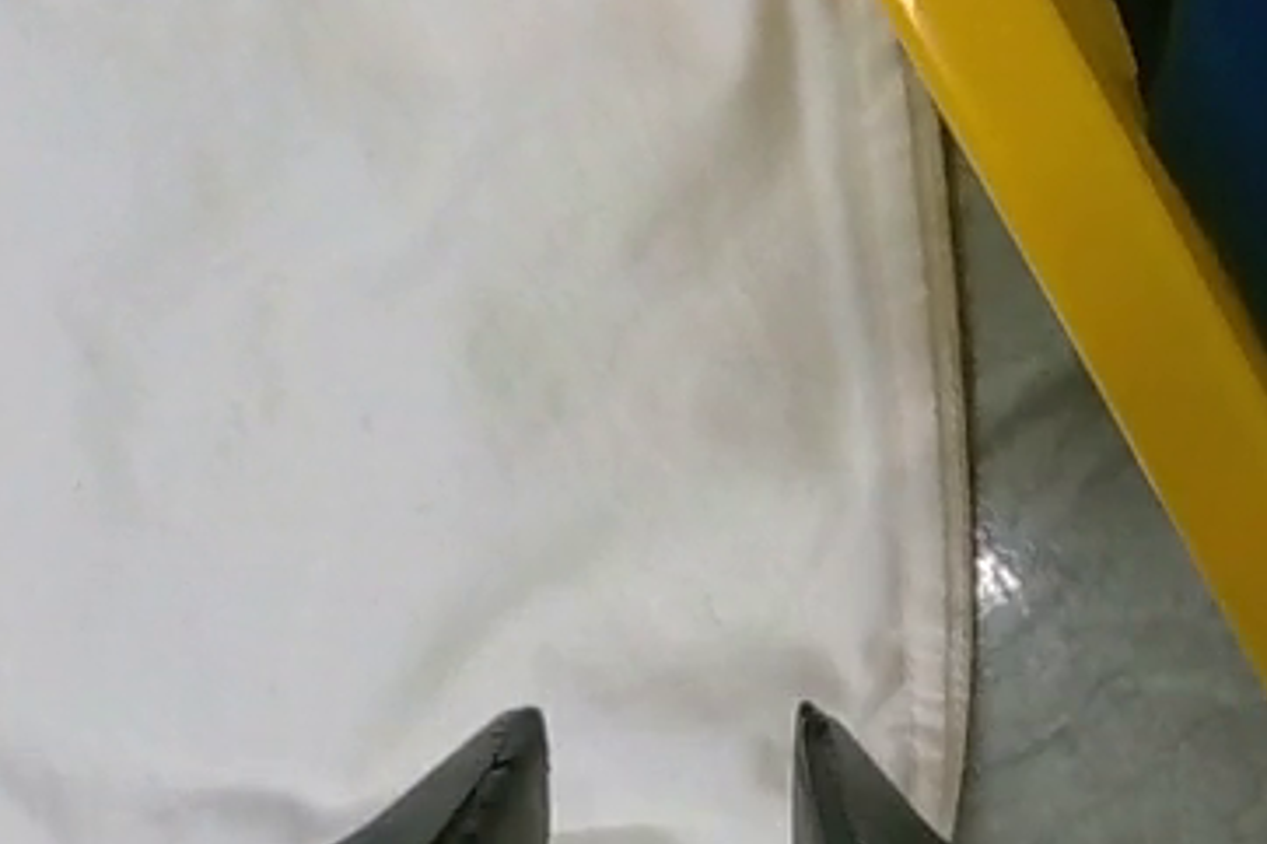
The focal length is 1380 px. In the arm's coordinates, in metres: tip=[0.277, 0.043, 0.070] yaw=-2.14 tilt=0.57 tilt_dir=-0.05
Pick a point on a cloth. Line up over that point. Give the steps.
Cloth: pixel (260, 267)
Going straight down, the gripper lands at: (805, 559)
Error right in the image ≈ -0.086 m
Error up in the image ≈ 0.039 m
Image right, in the arm's axes = (cos(yaw), sin(yaw)) = (cos(-2.14), sin(-2.14)) = (-0.539, -0.842)
Image up, in the arm's axes = (-sin(yaw), cos(yaw)) = (0.842, -0.539)
Move = error right × image right + error up × image up = -0.086 × (-0.539, -0.842) + 0.039 × (0.842, -0.539) = (0.079, 0.051) m
Goal = tip + move = (0.277, 0.043) + (0.079, 0.051) = (0.356, 0.094) m
Distance to move = √(0.079² + 0.051²) = 0.094 m
Already lined up (within 0.02 m)? 0.094 ≥ 0.02, so no
